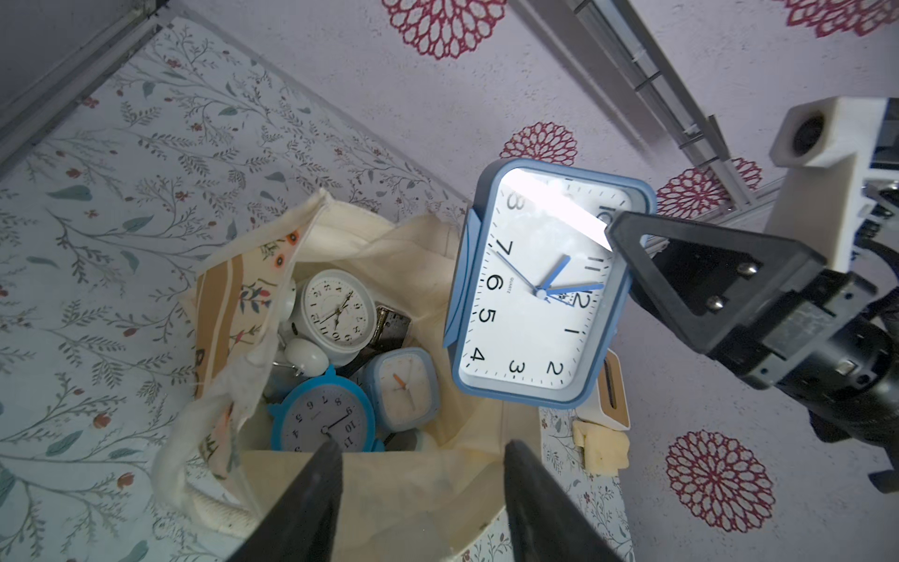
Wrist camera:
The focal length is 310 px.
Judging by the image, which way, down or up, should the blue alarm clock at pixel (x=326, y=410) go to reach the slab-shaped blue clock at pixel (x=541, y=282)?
up
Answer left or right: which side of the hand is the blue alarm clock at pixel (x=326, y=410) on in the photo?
left
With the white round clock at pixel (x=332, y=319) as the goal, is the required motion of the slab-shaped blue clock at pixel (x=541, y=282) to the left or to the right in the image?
left
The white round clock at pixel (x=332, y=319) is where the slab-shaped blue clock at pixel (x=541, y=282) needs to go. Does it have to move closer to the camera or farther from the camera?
farther
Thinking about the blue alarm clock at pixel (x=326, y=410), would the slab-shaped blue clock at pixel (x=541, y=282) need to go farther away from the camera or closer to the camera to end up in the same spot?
farther
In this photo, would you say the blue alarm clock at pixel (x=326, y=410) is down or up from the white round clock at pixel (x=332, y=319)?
down
